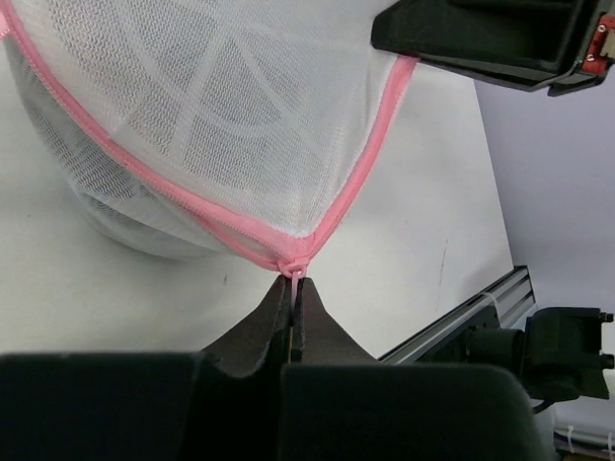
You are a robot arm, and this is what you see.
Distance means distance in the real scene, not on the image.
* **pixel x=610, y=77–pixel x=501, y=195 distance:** 22.7 cm
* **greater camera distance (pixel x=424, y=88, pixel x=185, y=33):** Pixel x=424, y=88
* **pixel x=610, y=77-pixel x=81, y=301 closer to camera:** Pixel x=81, y=301
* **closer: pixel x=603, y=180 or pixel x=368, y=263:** Pixel x=368, y=263
